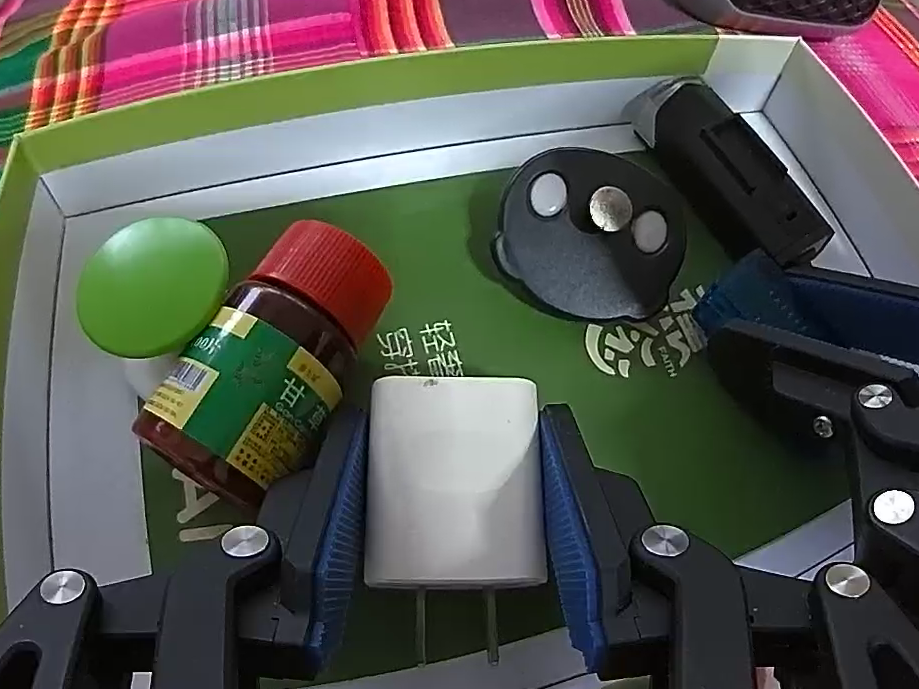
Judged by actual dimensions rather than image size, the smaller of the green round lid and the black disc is the green round lid.
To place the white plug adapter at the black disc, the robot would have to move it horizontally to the right in the image.
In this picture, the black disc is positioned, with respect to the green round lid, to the right.
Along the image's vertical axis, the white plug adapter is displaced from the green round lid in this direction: down.
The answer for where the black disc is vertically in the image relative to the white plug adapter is up.
